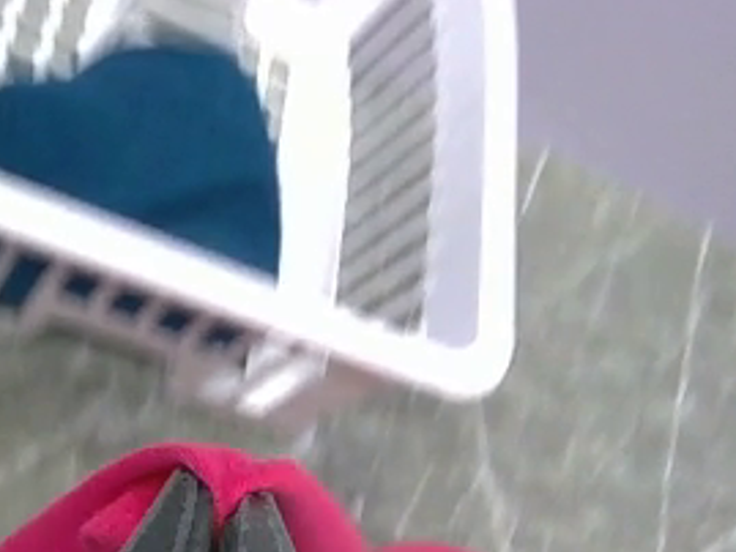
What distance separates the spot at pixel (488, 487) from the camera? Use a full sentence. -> The spot at pixel (488, 487) lies at roughly 58.9 centimetres from the camera.
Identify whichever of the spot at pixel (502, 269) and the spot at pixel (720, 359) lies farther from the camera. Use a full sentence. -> In terms of distance to the camera, between the spot at pixel (502, 269) and the spot at pixel (720, 359) the larger belongs to the spot at pixel (720, 359).
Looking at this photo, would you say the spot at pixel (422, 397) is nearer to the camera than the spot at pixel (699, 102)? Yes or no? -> yes
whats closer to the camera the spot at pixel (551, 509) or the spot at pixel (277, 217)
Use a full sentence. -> Between the spot at pixel (551, 509) and the spot at pixel (277, 217), the one more in the foreground is the spot at pixel (277, 217).
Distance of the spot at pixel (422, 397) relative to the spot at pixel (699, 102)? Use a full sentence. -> A straight line from the spot at pixel (699, 102) to the spot at pixel (422, 397) would be 27.9 centimetres long.
